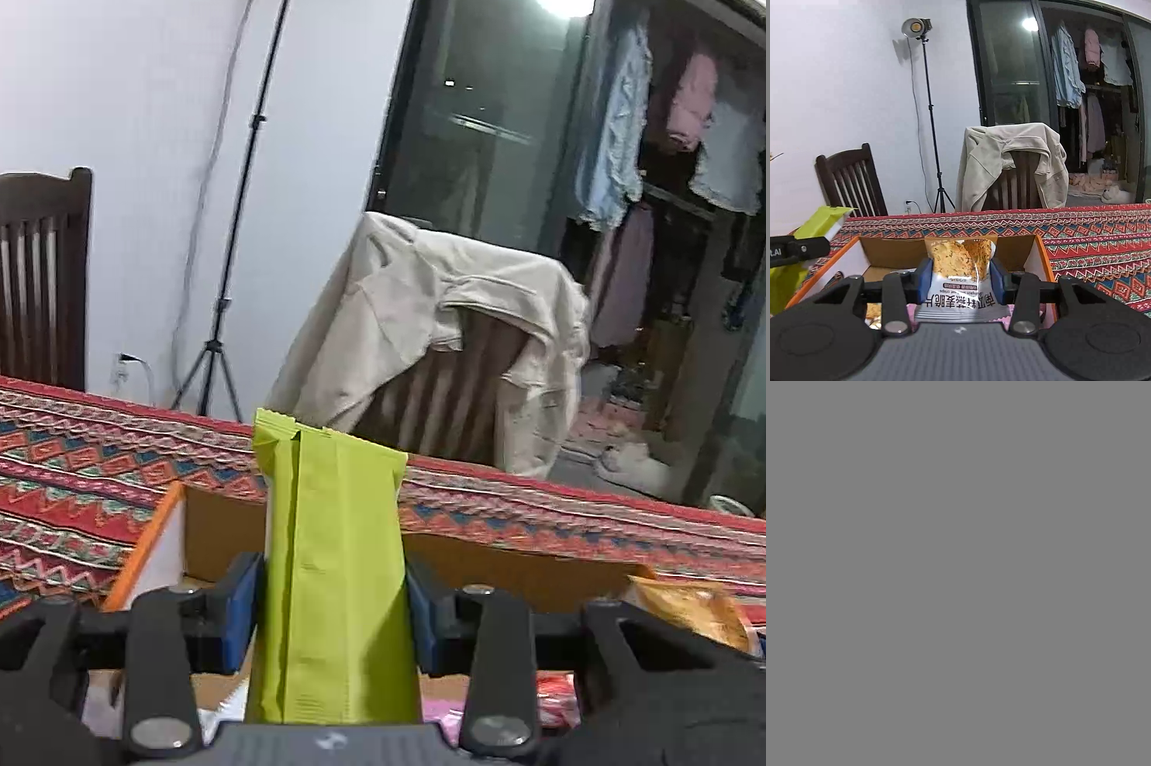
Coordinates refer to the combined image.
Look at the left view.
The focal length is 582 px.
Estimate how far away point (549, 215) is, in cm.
184.8
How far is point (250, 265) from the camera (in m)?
1.721
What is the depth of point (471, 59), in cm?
169.0
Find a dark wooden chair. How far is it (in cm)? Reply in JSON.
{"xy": [25, 278], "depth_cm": 80.2}
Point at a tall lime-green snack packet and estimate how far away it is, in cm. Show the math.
Pixel: (335, 542)
Edge pixels: (265, 566), (405, 570)
Span in pixels = sqrt((405 - 265)^2 + (570 - 566)^2) = 140 px
Physical span ≈ 3.3 cm
Depth = focal length * physical span / span in pixels = 582 * 3.3 / 140 = 13.7 cm
